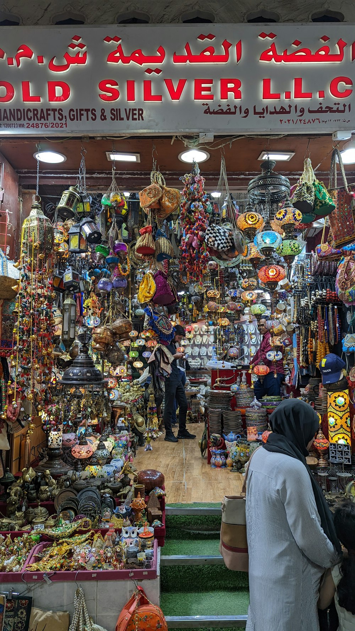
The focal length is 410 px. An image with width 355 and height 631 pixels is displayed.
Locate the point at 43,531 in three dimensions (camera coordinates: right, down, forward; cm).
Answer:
(-86, 139, 263)

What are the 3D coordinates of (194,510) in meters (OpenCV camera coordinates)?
(0.14, 1.60, 3.35)

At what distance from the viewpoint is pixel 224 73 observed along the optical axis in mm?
1771

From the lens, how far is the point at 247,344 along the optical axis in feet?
38.5

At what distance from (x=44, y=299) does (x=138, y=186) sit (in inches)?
49.9

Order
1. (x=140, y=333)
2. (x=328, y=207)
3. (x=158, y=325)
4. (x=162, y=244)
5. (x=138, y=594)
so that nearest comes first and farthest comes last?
(x=138, y=594), (x=328, y=207), (x=162, y=244), (x=158, y=325), (x=140, y=333)

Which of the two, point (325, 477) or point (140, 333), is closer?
point (325, 477)

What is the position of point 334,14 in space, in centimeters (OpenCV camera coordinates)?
(76, -146, 199)

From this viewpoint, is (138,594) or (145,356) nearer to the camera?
(138,594)

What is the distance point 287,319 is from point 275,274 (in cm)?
200

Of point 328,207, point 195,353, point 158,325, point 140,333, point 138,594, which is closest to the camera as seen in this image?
point 138,594

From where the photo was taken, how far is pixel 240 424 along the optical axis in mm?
5137

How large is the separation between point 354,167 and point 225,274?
2.68m

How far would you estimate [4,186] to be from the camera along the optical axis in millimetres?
3051

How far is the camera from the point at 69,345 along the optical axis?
3.65 m

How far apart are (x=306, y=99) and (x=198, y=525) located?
121 inches

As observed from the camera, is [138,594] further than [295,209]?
No

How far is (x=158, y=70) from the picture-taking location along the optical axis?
177cm

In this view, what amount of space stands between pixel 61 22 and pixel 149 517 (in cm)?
309

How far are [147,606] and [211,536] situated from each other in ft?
3.95

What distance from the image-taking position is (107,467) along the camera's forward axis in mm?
3451

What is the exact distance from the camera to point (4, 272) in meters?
2.80

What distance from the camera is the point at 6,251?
304 centimetres
